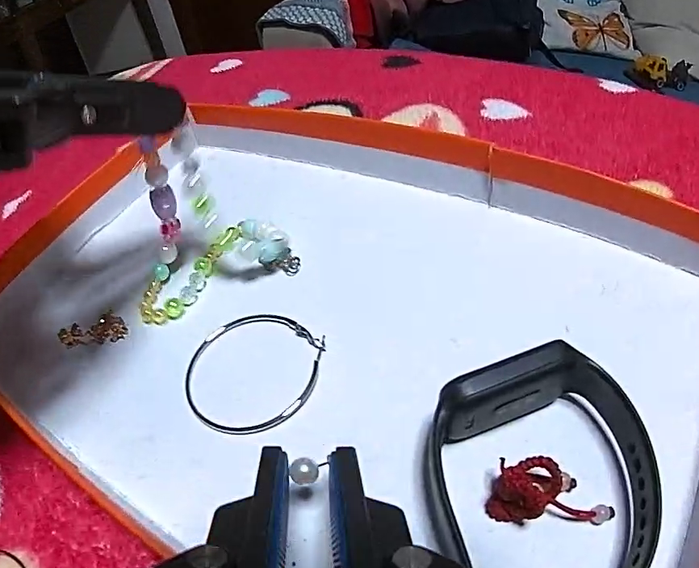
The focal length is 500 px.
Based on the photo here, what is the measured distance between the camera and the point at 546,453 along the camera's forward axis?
134mm

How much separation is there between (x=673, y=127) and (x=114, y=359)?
1.130ft

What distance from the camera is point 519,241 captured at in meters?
0.197

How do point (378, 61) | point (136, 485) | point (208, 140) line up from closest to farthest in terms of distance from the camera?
1. point (136, 485)
2. point (208, 140)
3. point (378, 61)

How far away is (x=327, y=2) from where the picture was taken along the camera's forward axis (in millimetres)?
1124

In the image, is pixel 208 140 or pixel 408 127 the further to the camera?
pixel 208 140

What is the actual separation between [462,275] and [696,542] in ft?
0.416

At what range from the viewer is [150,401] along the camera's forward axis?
0.164 m

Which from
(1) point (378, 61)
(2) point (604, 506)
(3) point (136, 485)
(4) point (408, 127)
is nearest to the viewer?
(2) point (604, 506)

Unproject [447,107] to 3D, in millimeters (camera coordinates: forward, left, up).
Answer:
(295, -62, 111)

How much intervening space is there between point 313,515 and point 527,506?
61 millimetres

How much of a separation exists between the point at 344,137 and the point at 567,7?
1.401 m

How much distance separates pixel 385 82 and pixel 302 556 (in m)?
0.308

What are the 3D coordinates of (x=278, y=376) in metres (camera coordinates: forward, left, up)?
(0.165, 0.024, -0.032)

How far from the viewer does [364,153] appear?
0.235 m

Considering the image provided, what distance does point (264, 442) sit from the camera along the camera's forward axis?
0.148 m

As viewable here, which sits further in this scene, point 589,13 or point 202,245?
point 589,13

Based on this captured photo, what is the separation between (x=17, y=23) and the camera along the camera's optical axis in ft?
4.886

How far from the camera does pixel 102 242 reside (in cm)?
23.7

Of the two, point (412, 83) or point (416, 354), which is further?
point (412, 83)

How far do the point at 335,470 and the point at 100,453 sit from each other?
0.098 m

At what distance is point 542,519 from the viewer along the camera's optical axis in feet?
0.394

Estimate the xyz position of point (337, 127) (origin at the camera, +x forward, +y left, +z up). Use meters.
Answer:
(0.236, 0.005, 0.077)
